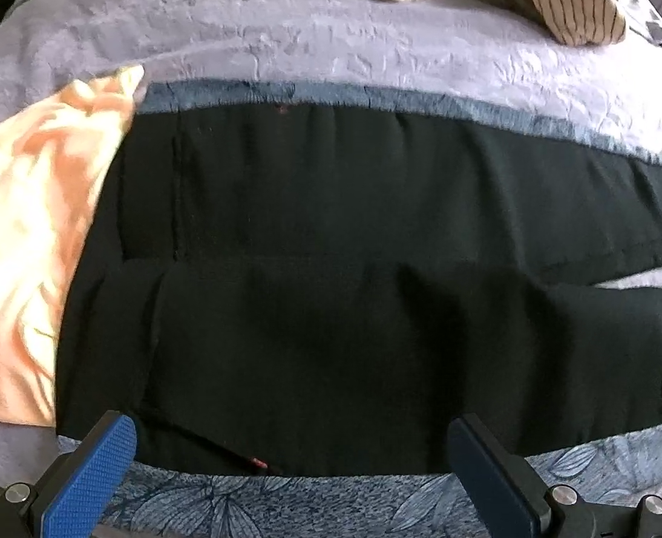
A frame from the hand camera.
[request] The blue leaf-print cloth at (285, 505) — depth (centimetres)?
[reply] 17.6 centimetres
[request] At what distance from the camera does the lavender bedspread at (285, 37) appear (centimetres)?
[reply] 34.5 centimetres
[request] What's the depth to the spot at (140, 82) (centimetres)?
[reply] 32.2 centimetres
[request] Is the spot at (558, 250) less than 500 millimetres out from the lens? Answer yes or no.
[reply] yes
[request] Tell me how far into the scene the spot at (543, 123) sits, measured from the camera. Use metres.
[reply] 0.324 metres
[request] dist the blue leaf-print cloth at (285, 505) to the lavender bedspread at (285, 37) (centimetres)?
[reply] 41.5 centimetres
